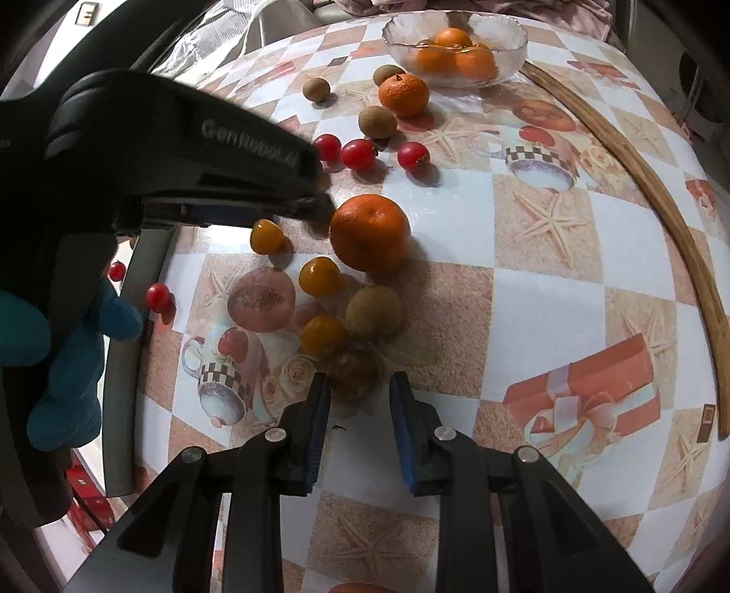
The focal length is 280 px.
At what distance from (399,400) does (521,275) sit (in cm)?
8.7

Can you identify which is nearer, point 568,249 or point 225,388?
point 568,249

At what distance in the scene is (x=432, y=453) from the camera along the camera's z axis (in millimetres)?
71

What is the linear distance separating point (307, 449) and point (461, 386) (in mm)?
77

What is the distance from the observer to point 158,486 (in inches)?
1.96

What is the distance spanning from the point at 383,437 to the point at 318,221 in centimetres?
12.8

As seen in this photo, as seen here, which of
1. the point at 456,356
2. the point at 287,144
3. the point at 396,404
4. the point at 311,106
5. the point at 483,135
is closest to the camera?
the point at 287,144

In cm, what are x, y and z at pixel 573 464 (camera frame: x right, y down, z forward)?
(10.4, 7.4, 9.0)

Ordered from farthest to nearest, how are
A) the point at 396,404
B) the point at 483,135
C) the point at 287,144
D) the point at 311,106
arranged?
the point at 311,106, the point at 483,135, the point at 396,404, the point at 287,144

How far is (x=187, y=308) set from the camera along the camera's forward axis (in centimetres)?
18.7

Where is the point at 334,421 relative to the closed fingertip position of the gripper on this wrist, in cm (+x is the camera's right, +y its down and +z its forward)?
(-1.3, 1.9, 0.4)

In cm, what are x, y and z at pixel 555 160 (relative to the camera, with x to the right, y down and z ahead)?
(12.7, -9.7, 12.8)

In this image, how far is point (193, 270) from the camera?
195 mm

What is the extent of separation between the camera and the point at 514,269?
124 millimetres

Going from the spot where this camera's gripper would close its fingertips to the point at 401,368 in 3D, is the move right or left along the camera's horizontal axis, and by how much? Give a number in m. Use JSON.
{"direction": "right", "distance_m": 0.019}

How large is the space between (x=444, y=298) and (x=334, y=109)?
0.19 m

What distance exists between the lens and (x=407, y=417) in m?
0.09

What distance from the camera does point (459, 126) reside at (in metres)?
0.15

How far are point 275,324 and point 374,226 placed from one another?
8.1 cm

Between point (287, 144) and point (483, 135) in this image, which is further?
point (483, 135)

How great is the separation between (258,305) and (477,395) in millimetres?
133

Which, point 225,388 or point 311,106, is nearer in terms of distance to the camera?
point 225,388

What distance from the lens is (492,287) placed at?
4.95 inches

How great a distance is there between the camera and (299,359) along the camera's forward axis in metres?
0.15

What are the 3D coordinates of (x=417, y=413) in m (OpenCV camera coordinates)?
(0.020, 0.034, 0.089)

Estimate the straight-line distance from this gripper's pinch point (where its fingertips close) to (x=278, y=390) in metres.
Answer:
0.05

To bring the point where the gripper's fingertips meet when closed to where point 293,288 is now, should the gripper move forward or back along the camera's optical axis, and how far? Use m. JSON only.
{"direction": "forward", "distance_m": 0.031}
